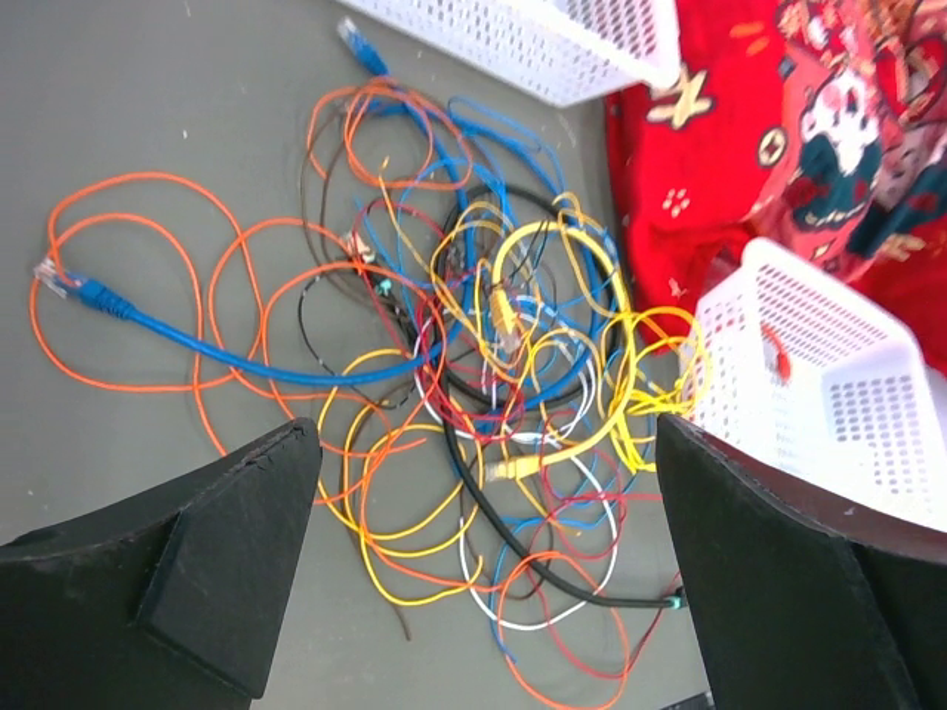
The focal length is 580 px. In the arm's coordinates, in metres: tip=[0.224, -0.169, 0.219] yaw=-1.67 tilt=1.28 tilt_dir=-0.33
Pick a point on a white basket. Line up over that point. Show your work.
White basket: at (570, 52)
Where the gripper would land: (255, 493)
Error right in the picture ~ 0.161 m
Error up in the picture ~ 0.327 m
Picture right, in the arm's axes = (cos(yaw), sin(yaw)) = (cos(-1.67), sin(-1.67)) = (-0.099, -0.995)
Picture up, in the arm's axes = (-sin(yaw), cos(yaw)) = (0.995, -0.099)
Move = error right * picture right + error up * picture up = 0.161 * (-0.099, -0.995) + 0.327 * (0.995, -0.099) = (0.309, -0.193) m
Goal = tip + move = (0.224, -0.169) + (0.309, -0.193) = (0.533, -0.362) m
Distance to move = sqrt(0.309**2 + (-0.193)**2) = 0.364 m
Lined up already (within 0.02 m)? 0.364 >= 0.02, so no
